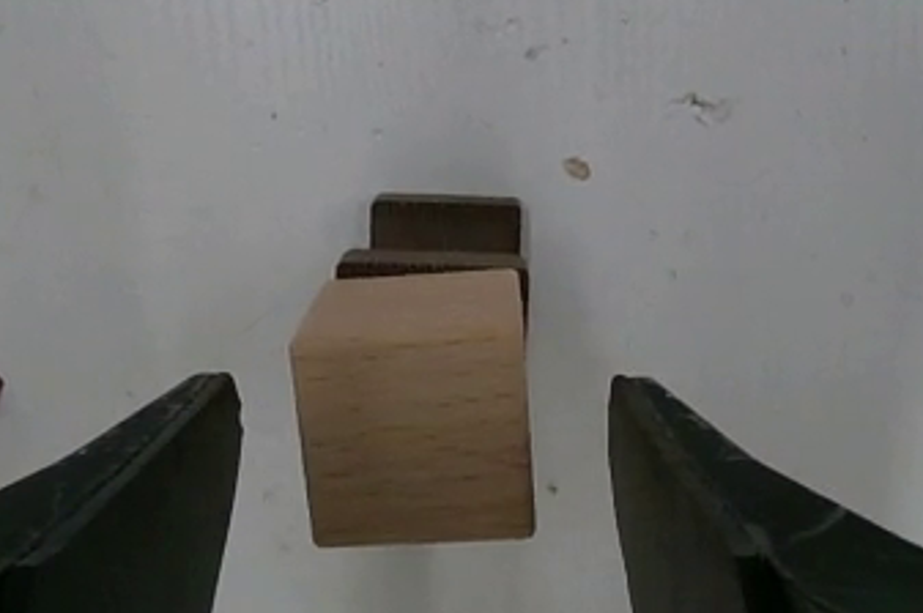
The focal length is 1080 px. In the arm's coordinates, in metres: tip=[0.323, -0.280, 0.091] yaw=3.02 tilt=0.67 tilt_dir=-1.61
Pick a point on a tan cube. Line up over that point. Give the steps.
Tan cube: pixel (414, 411)
Spot straight below the gripper: (415, 399)
Error right in the picture: about 0.002 m
Error up in the picture: about 0.003 m
Picture right, in the arm's axes = (cos(yaw), sin(yaw)) = (cos(3.02), sin(3.02)) = (-0.993, 0.121)
Picture up, in the arm's axes = (-sin(yaw), cos(yaw)) = (-0.121, -0.993)
Move = error right * picture right + error up * picture up = 0.002 * (-0.993, 0.121) + 0.003 * (-0.121, -0.993) = (-0.002, -0.003) m
Target = tip + move = (0.323, -0.280) + (-0.002, -0.003) = (0.321, -0.283) m
Length of the move = sqrt((-0.002)^2 + (-0.003)^2) = 0.004 m
Lined up already (within 0.02 m)? 0.004 < 0.02, so yes
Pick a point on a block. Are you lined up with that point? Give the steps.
Block: pixel (447, 231)
Spot straight below the gripper: (415, 399)
Error right in the picture: about 0.000 m
Error up in the picture: about 0.012 m
Picture right, in the arm's axes = (cos(yaw), sin(yaw)) = (cos(3.02), sin(3.02)) = (-0.993, 0.121)
Picture up, in the arm's axes = (-sin(yaw), cos(yaw)) = (-0.121, -0.993)
Move = error right * picture right + error up * picture up = 0.000 * (-0.993, 0.121) + 0.012 * (-0.121, -0.993) = (-0.001, -0.012) m
Target = tip + move = (0.323, -0.280) + (-0.001, -0.012) = (0.322, -0.292) m
Length of the move = sqrt((-0.001)^2 + (-0.012)^2) = 0.012 m
Lined up (within 0.02 m)? 0.012 < 0.02, so yes
